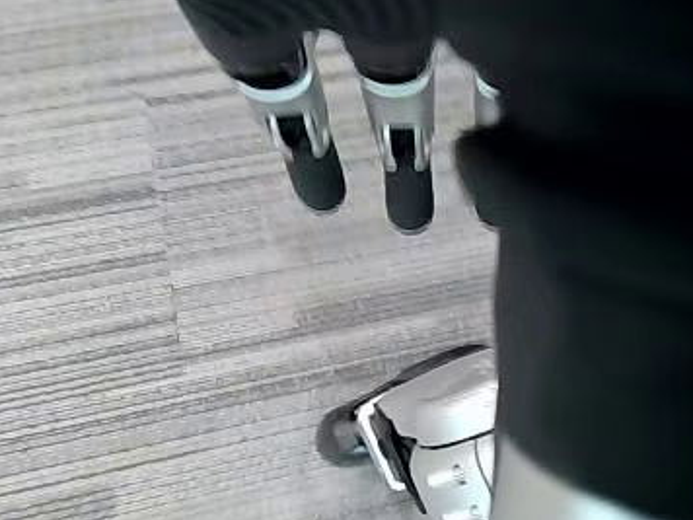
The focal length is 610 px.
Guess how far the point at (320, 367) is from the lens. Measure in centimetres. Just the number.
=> 58.0
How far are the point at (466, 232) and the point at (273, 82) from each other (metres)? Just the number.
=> 0.511
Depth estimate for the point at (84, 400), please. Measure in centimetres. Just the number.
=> 58.4
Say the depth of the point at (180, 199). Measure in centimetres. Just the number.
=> 64.4
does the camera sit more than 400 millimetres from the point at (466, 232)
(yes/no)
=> Yes
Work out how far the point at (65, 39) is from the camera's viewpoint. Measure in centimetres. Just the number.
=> 71.5
